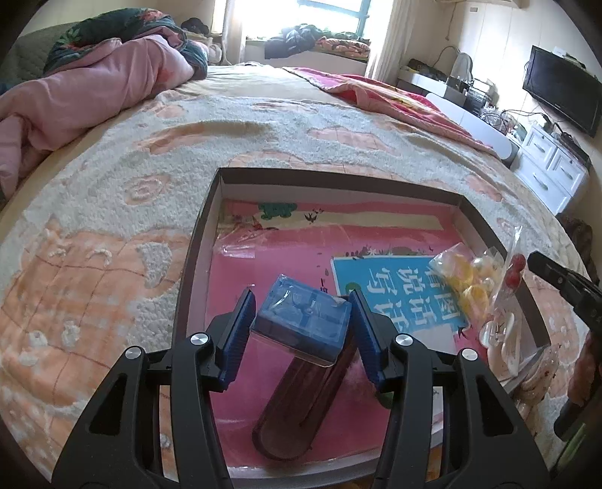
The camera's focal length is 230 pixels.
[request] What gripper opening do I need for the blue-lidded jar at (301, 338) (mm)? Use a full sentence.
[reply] To grasp the blue-lidded jar at (301, 338), the gripper must open about 40 mm.
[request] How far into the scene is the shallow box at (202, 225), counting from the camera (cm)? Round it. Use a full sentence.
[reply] Relative to the camera, the shallow box at (202, 225) sits at a depth of 15 cm.
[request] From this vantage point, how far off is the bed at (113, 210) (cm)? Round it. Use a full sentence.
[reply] In this image, the depth of the bed at (113, 210) is roughly 19 cm.
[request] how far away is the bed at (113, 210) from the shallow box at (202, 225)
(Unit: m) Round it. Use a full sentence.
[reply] As the crow flies, the shallow box at (202, 225) to the bed at (113, 210) is 0.15 m.
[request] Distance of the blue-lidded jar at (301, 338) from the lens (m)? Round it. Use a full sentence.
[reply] Measured from the camera, the blue-lidded jar at (301, 338) is 0.09 m away.
